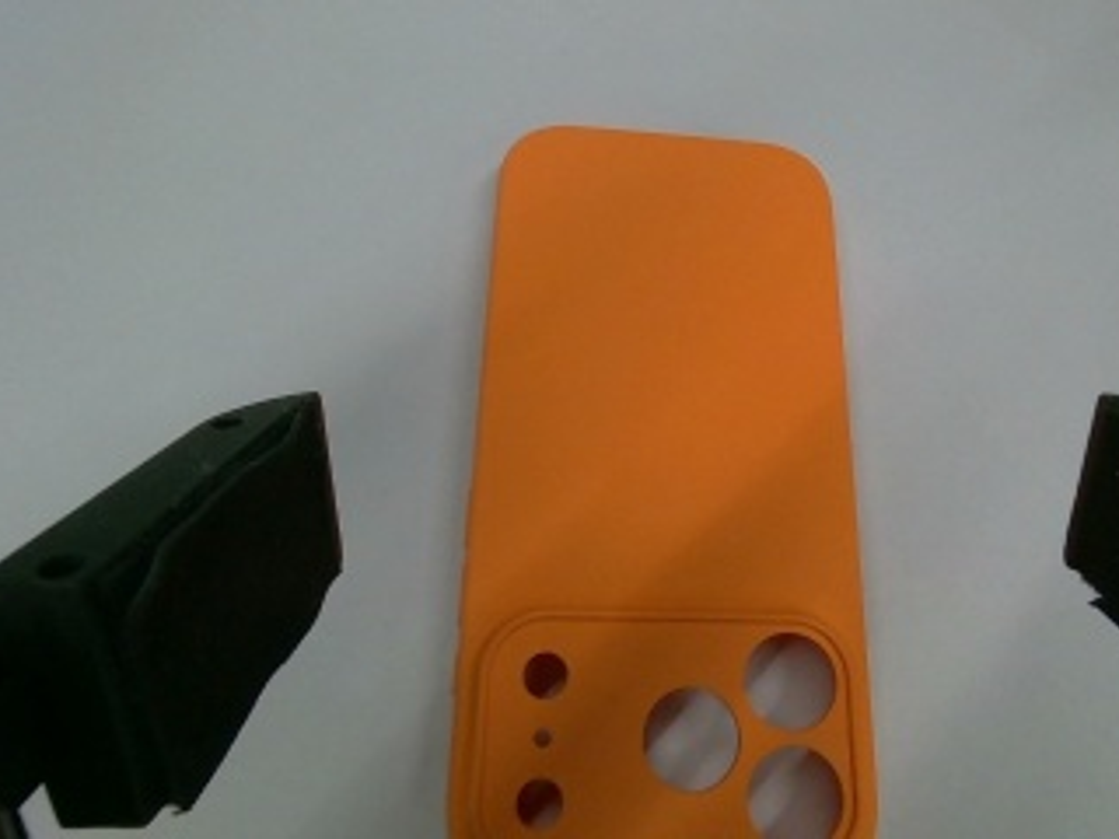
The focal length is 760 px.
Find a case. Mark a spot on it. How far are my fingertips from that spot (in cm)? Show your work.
Where the fingertips would meet: at (721, 433), depth ≈ 11.2 cm
Case: at (666, 403), depth ≈ 15.3 cm
Ahead = object depth − fingertip depth = 15.3 − 11.2 = 4.1 cm
Right of the fingertips ≈ -0.7 cm
Down from the fingertips ≈ -0.5 cm
Distance = √(ahead² + right² + down²) = √(4.1² + (-0.7)² + (-0.5)²) = 4.2 cm
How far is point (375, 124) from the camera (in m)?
0.179
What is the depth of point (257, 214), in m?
0.169
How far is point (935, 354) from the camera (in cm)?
17.8
